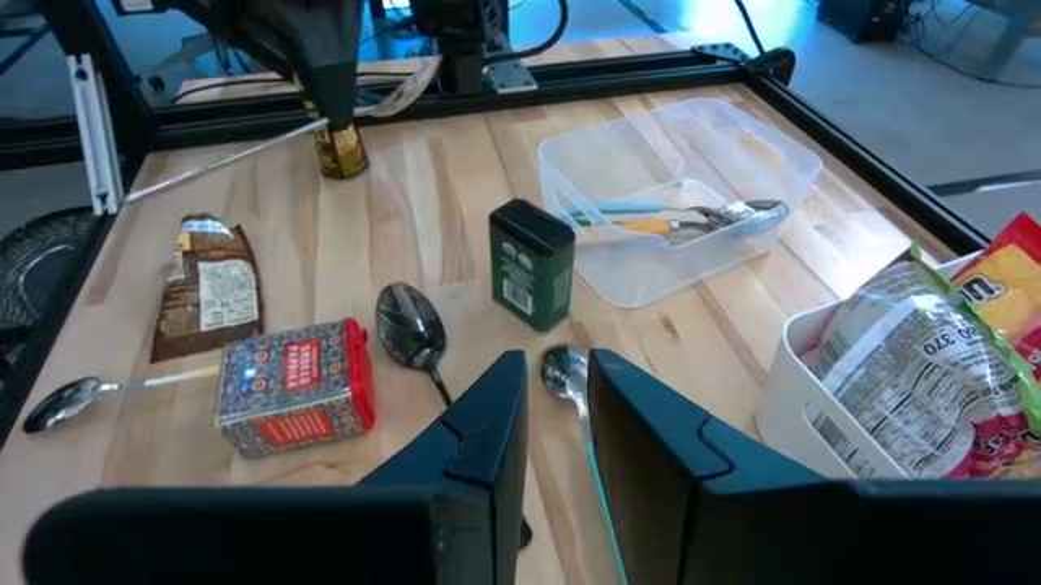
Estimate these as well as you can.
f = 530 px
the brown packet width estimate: 6.8 centimetres
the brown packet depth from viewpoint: 39.7 centimetres
